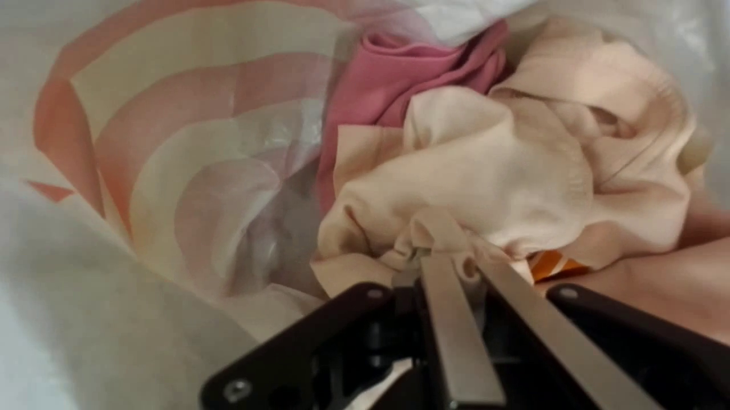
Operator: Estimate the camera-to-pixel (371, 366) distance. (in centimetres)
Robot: The distance from the camera to pixel (371, 366) is 12.1 cm.
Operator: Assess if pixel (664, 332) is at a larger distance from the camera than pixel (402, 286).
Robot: nope
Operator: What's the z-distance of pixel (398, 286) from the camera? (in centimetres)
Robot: Relative to the camera, pixel (398, 286) sits at a depth of 13.7 cm.
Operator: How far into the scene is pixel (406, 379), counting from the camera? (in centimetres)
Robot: The depth of pixel (406, 379) is 9.0 cm.
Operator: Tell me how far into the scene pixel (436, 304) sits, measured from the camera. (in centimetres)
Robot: The range from the camera to pixel (436, 304) is 10.7 cm.
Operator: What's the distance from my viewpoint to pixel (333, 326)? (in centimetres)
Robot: Along the camera's viewing axis, pixel (333, 326) is 10.3 cm out.
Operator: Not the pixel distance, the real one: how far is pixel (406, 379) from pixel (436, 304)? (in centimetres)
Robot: A string stretched from pixel (406, 379) to pixel (436, 304) would measure 2.3 cm.
